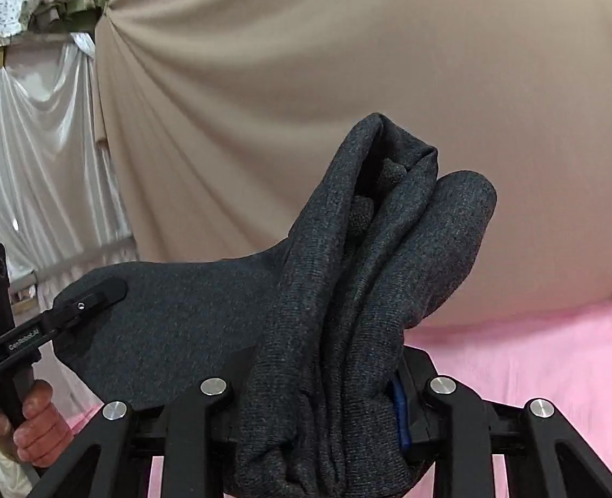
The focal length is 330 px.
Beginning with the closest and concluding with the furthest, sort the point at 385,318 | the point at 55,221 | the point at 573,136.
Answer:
the point at 385,318 < the point at 573,136 < the point at 55,221

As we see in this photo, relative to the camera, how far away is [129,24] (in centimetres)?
62.8

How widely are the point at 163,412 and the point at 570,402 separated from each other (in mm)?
505

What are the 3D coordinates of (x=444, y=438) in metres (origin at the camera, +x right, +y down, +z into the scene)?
(0.031, 0.044, 0.063)

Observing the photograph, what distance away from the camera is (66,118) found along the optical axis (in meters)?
0.744

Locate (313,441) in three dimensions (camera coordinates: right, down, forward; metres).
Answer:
(0.001, 0.050, 0.076)

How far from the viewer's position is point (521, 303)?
1.735 feet

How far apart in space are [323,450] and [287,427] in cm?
1.3

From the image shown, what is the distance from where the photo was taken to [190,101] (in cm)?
63.4

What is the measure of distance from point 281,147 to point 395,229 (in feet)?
1.677

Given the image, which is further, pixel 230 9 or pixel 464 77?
pixel 230 9

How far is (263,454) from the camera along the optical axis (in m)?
0.067

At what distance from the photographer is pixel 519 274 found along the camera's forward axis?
0.500m

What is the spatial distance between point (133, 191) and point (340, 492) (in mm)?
955

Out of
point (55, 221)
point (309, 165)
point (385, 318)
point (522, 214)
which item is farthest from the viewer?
point (55, 221)

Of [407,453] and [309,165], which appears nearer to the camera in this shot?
[407,453]

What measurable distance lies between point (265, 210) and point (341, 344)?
591 millimetres

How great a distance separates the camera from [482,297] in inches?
21.95

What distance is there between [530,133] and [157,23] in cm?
79.4

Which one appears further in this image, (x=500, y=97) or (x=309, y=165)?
(x=309, y=165)

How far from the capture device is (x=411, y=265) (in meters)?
0.097

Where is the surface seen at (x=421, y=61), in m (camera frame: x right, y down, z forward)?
(0.164, -0.273, 0.410)

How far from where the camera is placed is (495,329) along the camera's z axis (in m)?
0.564
